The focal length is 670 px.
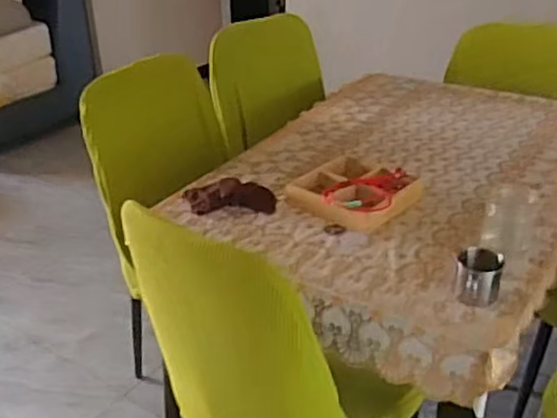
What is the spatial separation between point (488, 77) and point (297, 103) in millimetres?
595

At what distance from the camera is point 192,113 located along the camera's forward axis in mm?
1847

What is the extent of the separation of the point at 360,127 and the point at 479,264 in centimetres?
78.4

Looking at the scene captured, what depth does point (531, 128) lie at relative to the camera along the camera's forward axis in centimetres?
178.4

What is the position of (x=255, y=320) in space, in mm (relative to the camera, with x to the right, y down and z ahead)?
(-37, 169, 1006)

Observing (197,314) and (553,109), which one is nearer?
(197,314)

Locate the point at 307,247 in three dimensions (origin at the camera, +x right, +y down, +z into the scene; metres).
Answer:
(0.053, 0.075, 1.287)

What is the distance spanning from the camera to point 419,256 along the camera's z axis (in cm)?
125.3

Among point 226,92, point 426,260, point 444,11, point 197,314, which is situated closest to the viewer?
point 197,314

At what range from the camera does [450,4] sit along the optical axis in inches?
108.60

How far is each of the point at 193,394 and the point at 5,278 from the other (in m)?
1.552

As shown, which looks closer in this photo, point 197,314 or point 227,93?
point 197,314

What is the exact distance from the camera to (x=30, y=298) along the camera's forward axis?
7.847ft

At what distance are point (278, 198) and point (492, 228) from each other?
17.25 inches

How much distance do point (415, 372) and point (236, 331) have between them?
1.019 feet

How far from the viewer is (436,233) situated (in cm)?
133.0

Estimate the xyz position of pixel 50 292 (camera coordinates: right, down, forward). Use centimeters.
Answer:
(-84.9, 31.0, 240.5)

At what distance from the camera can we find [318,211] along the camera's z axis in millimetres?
1385

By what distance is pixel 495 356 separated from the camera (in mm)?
1027

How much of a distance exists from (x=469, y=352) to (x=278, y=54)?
1.373m

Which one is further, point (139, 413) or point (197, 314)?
point (139, 413)

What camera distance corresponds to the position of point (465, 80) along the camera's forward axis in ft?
6.911

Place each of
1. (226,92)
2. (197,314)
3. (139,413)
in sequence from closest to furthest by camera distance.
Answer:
(197,314) → (139,413) → (226,92)
